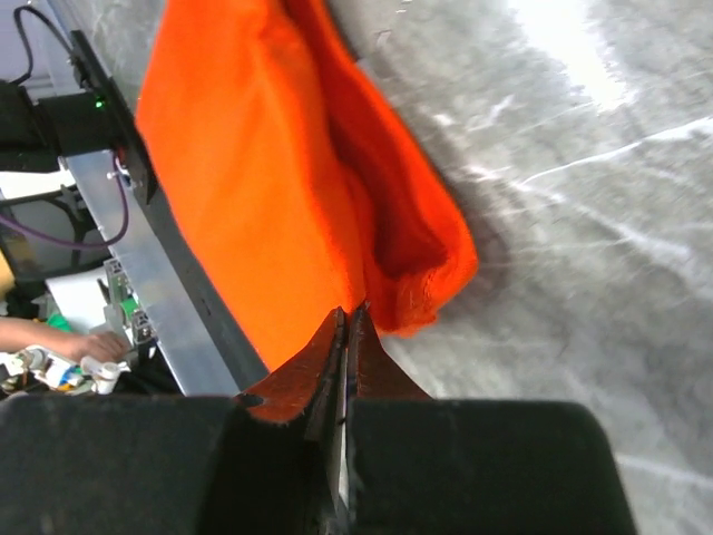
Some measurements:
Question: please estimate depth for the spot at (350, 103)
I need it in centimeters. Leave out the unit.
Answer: 18.0

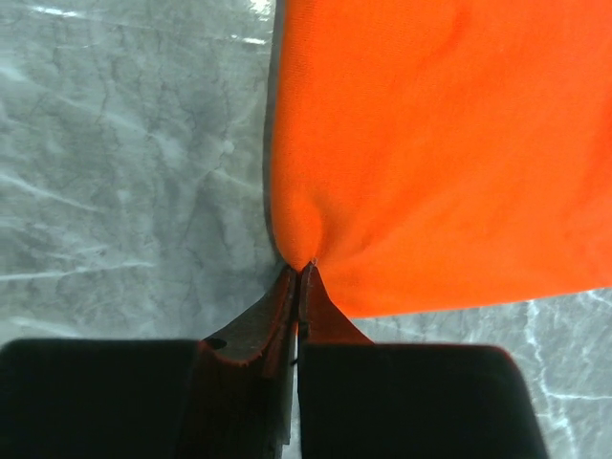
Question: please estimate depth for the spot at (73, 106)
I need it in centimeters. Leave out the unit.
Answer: 10.6

